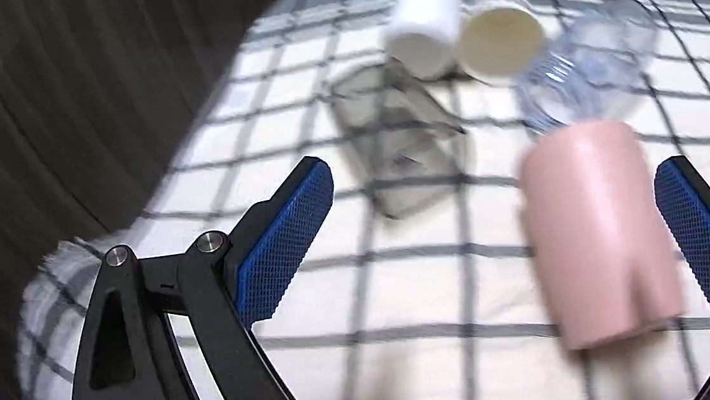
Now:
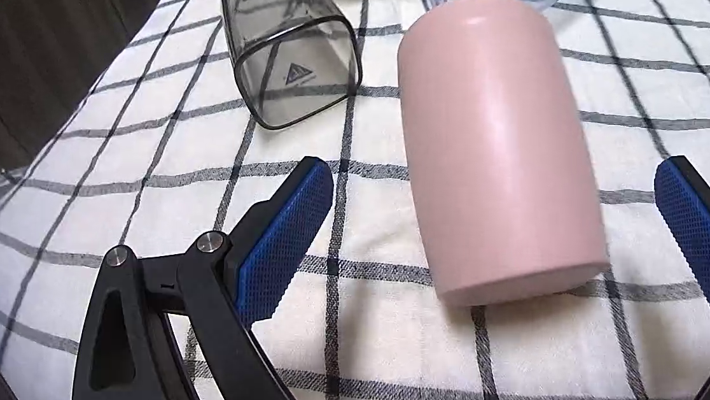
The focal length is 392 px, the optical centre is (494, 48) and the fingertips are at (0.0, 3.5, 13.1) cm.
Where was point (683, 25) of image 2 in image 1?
out of view
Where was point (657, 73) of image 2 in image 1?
[707, 149]
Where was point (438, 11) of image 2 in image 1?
[555, 135]
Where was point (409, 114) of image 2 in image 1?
[537, 217]
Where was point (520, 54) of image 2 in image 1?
[620, 166]
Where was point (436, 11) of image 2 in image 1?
[554, 135]
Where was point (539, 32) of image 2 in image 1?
[630, 145]
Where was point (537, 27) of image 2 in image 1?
[629, 140]
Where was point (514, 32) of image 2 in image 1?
[614, 149]
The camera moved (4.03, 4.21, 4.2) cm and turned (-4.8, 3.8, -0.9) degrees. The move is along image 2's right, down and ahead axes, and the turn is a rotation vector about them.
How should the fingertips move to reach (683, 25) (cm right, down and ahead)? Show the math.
Same point in image 1: out of view, so can't triangulate
Estimated depth ≈ 27.5 cm
Right of the camera ≈ 14.5 cm
Down from the camera ≈ -1.7 cm
From the fingertips = (right, down, depth) − fingertips = (14.5, -1.7, 27.5) − (0.0, 3.5, 13.1) = (14.5, -5.2, 14.4) cm
If I closed now, would that point be between the fingertips? no
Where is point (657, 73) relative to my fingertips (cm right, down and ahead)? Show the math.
Same point in image 1: (707, 149)
Lens distortion: too large to triangulate
Estimated depth ≈ 23.4 cm
Right of the camera ≈ 10.4 cm
Down from the camera ≈ 1.6 cm
From the fingertips = (right, down, depth) − fingertips = (10.4, 1.6, 23.4) − (0.0, 3.5, 13.1) = (10.4, -1.9, 10.3) cm
If I closed now, would that point be between the fingertips? no
